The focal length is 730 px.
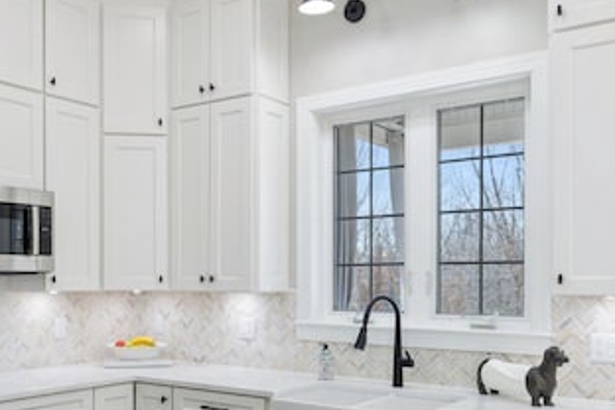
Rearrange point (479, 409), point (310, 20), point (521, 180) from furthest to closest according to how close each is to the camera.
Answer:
point (310, 20)
point (521, 180)
point (479, 409)

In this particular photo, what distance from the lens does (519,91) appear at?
11.3ft

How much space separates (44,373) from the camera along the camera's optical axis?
3705 mm

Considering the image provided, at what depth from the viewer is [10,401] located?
10.00 ft

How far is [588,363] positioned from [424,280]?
86 centimetres

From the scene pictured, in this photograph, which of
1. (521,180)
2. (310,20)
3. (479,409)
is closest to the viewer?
(479,409)

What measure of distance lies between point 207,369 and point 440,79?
6.42 feet

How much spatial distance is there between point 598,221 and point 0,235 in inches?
102

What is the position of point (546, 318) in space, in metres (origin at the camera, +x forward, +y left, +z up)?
(3.19, -1.04, -0.50)

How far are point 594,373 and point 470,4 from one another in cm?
174

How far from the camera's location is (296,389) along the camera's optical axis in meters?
3.33

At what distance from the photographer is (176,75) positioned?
4.06 metres

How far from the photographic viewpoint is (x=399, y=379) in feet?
11.2

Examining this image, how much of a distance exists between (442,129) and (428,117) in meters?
0.09

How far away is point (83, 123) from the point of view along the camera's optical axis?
3892 mm

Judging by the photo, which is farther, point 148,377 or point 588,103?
point 148,377

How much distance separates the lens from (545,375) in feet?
9.35

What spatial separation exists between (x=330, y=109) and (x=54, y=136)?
144cm

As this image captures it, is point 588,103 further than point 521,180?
No

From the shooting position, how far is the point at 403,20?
146 inches

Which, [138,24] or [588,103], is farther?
[138,24]

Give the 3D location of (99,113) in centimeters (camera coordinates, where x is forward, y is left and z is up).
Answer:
(398, 114, 50)

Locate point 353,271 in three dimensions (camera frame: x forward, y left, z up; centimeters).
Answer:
(386, -24, -36)
